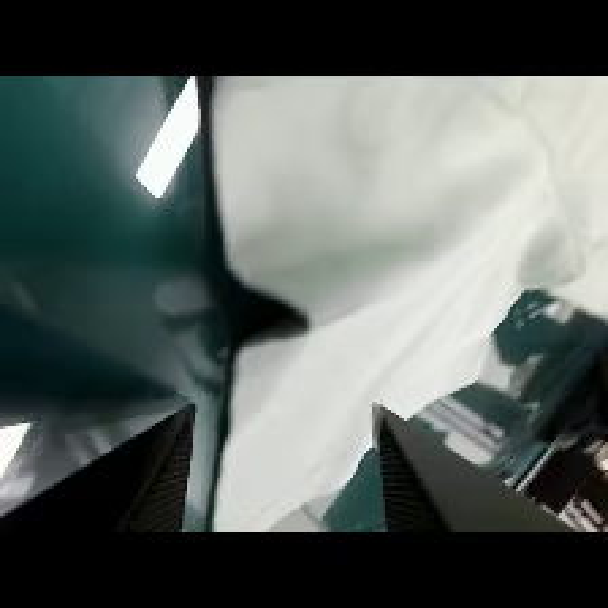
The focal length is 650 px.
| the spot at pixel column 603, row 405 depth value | 82 cm |
